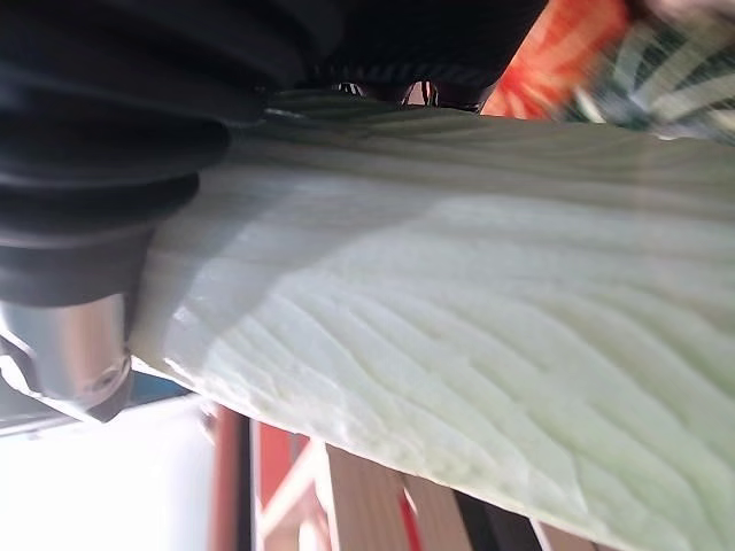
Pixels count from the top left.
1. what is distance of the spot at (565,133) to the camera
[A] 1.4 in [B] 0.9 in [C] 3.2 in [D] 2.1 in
C
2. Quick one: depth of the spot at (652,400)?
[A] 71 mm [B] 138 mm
A
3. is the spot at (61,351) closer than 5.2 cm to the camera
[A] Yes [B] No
B
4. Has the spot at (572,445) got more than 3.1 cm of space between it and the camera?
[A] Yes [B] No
A
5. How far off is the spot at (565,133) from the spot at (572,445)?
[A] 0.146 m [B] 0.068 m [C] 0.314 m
B
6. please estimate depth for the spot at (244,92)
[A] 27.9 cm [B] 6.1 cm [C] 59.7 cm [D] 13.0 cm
B
